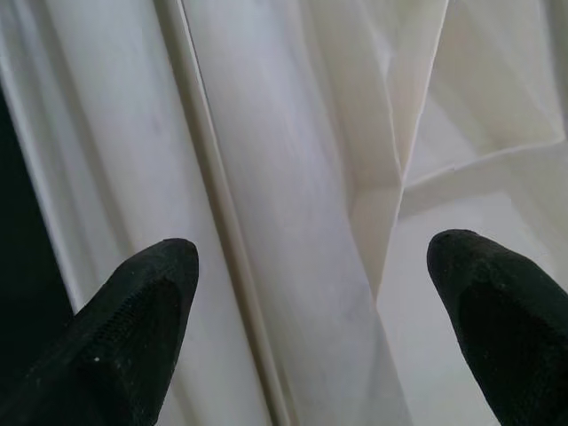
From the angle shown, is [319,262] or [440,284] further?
[319,262]

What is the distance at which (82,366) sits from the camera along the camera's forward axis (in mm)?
56

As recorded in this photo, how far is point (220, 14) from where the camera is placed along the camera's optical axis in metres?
0.12

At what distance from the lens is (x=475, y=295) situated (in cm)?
7.6

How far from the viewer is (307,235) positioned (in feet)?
0.42

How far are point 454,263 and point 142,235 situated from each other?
0.10 meters

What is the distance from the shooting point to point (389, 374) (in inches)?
5.35

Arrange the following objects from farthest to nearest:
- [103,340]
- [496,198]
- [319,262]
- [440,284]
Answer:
[496,198] → [319,262] → [440,284] → [103,340]

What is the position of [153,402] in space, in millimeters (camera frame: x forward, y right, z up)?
(70, -25, -38)

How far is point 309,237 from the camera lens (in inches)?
5.04

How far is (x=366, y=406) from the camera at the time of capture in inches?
5.26

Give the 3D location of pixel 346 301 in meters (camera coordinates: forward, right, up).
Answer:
(0.128, 0.023, -0.033)

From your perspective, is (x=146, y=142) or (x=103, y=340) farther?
(x=146, y=142)

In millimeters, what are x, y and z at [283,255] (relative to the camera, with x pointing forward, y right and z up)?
(127, 1, -17)

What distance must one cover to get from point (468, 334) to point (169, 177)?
9.5 centimetres

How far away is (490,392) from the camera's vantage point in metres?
0.07

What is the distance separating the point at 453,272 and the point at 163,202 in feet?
0.27

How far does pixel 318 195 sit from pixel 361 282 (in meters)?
0.04

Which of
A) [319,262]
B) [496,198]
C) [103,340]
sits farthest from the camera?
[496,198]

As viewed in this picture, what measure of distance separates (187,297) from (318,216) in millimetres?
57

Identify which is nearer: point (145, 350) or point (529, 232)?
point (145, 350)

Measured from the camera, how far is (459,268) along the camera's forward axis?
3.29 inches

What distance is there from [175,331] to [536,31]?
0.21m
